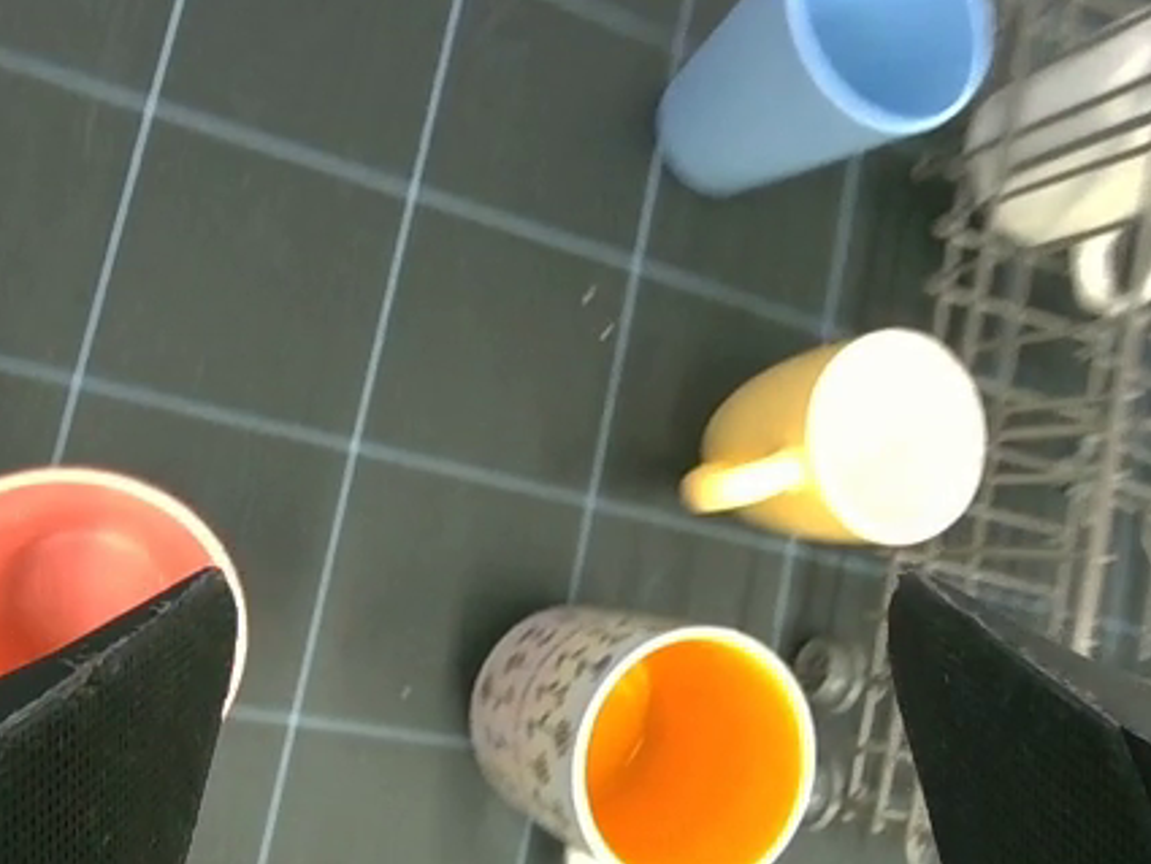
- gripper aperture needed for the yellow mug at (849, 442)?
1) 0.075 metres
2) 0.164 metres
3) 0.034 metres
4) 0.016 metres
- 1) 0.075 metres
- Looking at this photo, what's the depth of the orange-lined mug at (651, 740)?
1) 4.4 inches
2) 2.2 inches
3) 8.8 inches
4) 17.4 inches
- 4) 17.4 inches
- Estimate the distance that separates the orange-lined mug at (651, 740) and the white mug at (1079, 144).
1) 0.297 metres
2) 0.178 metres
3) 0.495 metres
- 1) 0.297 metres
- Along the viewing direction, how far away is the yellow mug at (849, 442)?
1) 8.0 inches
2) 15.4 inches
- 2) 15.4 inches
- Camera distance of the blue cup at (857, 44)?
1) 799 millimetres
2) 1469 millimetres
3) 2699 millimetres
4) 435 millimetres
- 4) 435 millimetres
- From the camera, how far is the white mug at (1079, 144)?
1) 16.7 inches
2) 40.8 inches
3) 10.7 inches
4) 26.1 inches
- 1) 16.7 inches
